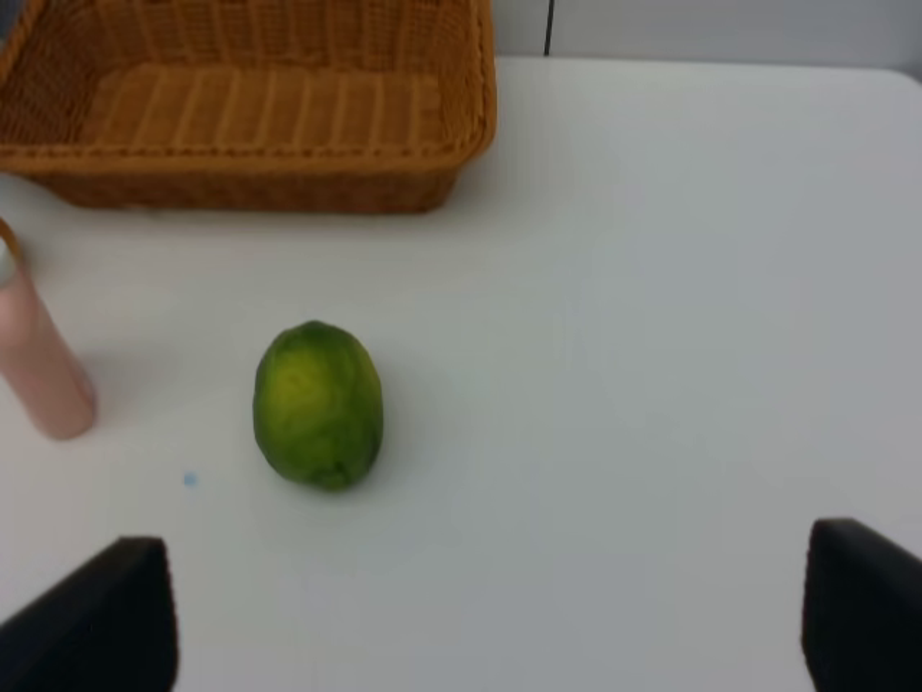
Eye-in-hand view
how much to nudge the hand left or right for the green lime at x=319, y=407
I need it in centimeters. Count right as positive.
-5.7
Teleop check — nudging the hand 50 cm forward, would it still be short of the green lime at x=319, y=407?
no
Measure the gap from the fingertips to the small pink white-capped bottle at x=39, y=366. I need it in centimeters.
32.5
